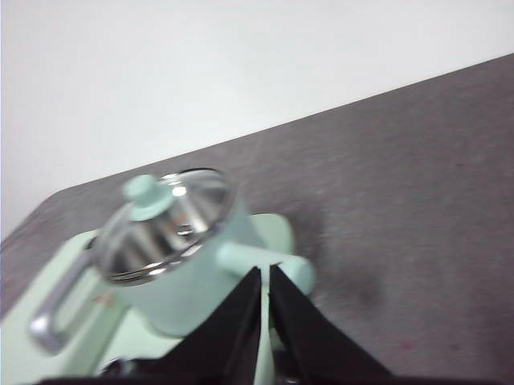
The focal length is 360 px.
(1) Suppose the picture is shown in a mirror. Does the lid @ <165, 220> then appear on the right? Answer in JSON.
Solution: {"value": "yes"}
(2) On a round trip from its current spot to the small steamer @ <193, 281> and back, does the gripper's outbound leg head left in the camera view? Answer in JSON.
Solution: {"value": "yes"}
